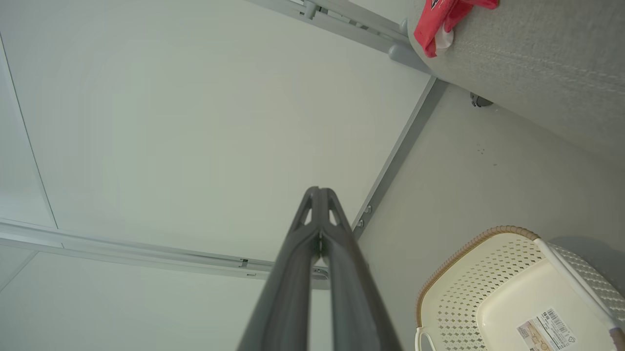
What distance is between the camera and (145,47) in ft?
2.045

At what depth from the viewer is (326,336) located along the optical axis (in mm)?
889

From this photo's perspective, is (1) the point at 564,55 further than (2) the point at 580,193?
No

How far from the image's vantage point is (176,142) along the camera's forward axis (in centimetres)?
76.9

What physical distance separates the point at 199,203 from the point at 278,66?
579 mm

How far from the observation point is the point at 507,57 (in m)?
0.216

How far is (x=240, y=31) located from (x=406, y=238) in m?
0.790

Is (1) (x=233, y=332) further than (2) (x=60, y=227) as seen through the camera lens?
No

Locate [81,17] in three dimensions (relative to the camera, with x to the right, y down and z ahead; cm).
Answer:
(-58.2, -39.9, 57.1)

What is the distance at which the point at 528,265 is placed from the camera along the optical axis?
1.330 feet

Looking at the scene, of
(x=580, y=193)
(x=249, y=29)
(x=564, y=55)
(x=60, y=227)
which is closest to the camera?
(x=564, y=55)

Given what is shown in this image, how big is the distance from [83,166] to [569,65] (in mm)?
1143

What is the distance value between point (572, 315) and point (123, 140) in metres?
1.129

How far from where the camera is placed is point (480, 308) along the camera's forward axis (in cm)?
47.1

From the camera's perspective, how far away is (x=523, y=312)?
414 millimetres

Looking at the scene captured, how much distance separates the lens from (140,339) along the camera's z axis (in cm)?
69.9

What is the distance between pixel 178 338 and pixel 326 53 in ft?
3.202

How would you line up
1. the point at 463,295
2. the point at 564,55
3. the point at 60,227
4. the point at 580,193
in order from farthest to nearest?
the point at 60,227
the point at 463,295
the point at 580,193
the point at 564,55

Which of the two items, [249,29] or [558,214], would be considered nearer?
[558,214]

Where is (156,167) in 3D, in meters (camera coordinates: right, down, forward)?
(-0.527, -0.024, 0.810)

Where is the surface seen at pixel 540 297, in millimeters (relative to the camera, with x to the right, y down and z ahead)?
(399, 214, 396)

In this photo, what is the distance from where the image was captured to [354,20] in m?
0.631

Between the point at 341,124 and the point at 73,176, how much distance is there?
93.6 centimetres
